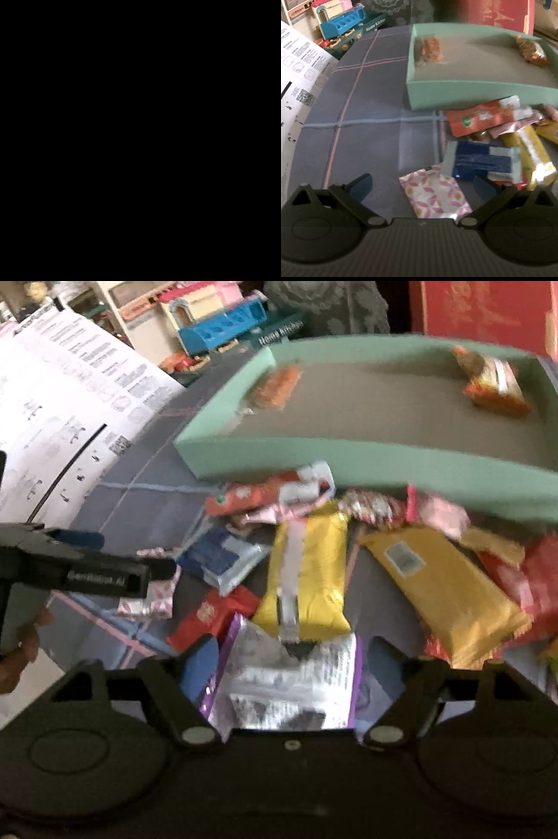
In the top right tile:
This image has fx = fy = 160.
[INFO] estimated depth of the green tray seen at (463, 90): 0.20 meters
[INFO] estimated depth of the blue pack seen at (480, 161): 0.17 meters
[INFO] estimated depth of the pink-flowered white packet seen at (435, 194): 0.17 meters
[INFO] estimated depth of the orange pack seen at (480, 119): 0.19 meters
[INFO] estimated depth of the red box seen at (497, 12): 0.43 meters
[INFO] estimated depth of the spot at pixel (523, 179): 0.16 meters
